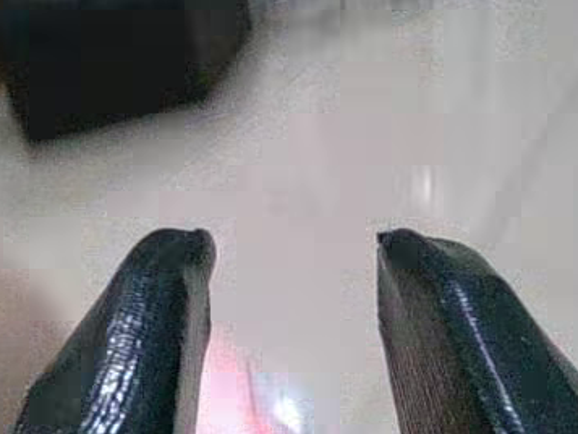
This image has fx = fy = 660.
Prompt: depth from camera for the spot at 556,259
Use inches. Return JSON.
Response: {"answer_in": 35.5}

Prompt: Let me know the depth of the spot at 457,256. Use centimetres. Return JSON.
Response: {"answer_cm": 8.4}

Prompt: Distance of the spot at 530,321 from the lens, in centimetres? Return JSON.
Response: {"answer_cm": 7.3}

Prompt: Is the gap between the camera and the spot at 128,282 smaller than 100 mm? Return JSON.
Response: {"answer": true}

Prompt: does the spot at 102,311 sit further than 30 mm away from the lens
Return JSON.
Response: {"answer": true}

